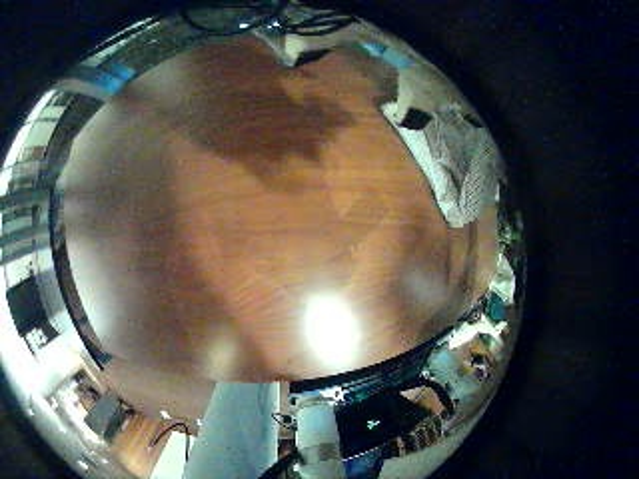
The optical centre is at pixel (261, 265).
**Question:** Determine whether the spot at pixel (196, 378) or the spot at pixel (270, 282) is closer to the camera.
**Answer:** The spot at pixel (270, 282)

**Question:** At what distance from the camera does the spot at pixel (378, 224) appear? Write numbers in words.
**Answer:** One hundred twenty-eight millimetres

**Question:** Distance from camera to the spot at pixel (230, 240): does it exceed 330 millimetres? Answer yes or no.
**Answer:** No

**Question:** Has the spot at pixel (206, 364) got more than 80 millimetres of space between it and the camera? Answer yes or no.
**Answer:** Yes

